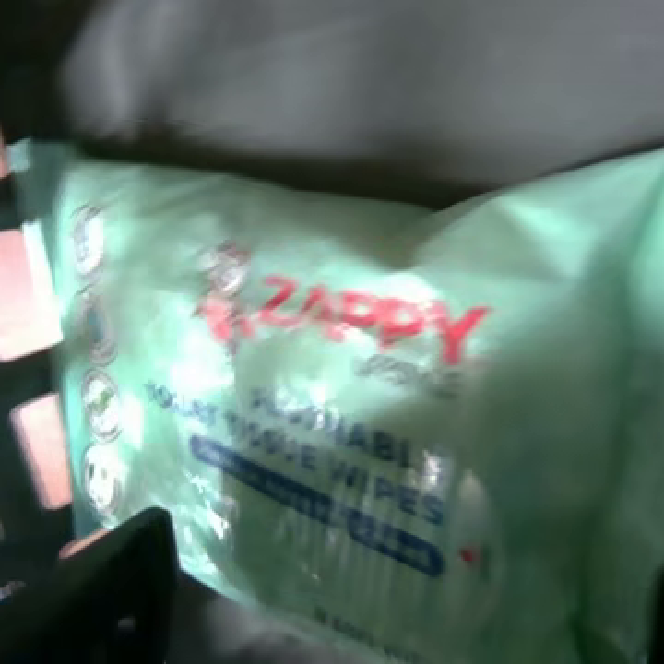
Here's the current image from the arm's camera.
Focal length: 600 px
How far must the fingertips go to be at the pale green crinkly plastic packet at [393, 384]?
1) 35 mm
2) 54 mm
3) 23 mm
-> 1)
